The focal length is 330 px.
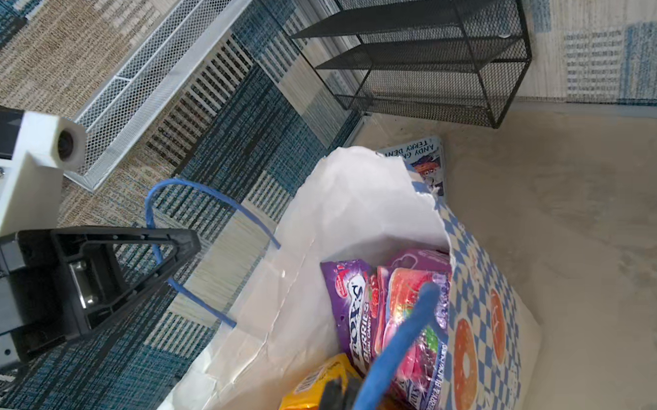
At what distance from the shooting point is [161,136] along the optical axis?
23.17 inches

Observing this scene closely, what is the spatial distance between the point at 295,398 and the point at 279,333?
57mm

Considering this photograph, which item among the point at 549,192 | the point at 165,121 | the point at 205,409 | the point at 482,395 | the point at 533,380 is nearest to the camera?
the point at 482,395

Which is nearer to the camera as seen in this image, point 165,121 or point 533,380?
point 533,380

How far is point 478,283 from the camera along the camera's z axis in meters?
0.221

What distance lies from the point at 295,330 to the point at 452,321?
0.597ft

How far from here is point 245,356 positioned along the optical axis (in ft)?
0.998

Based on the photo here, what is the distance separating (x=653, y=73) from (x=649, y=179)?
0.465 feet

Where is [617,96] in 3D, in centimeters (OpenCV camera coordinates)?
(42.7, -14.9, 48.0)

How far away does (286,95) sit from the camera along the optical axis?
28.56 inches

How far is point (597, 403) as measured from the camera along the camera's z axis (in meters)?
0.324

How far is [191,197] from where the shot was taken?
644 millimetres

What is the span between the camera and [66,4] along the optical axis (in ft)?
1.564

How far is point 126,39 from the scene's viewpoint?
1.737ft

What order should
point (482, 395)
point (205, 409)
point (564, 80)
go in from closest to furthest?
point (482, 395) → point (205, 409) → point (564, 80)

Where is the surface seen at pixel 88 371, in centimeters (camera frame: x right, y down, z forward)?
(-41.9, 27.4, 59.8)

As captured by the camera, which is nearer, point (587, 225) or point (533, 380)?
point (533, 380)

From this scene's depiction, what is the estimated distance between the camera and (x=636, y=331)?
1.098ft

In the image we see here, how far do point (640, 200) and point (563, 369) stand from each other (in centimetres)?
21.7

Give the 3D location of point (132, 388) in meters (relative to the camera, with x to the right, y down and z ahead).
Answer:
(-0.376, 0.333, 0.654)

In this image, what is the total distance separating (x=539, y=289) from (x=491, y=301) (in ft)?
0.748

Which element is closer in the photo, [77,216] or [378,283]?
[378,283]

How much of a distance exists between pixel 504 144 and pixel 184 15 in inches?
21.35
